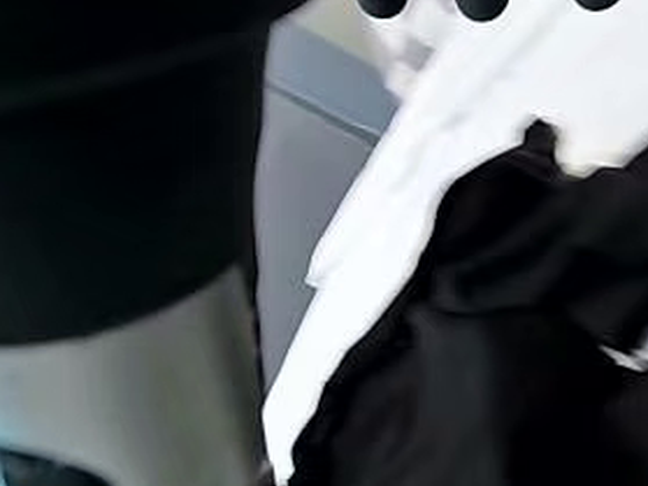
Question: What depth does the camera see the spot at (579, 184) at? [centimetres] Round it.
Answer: 25 cm.

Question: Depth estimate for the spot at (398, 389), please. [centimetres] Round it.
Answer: 26 cm.

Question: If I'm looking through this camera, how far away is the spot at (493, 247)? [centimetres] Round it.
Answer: 28 cm.

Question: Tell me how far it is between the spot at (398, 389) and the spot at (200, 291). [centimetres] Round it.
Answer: 20 cm.

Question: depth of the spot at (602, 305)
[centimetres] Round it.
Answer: 22 cm.

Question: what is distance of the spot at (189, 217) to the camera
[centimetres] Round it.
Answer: 7 cm.

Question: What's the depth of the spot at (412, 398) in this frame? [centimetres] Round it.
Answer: 25 cm.

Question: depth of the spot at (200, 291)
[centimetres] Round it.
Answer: 7 cm.

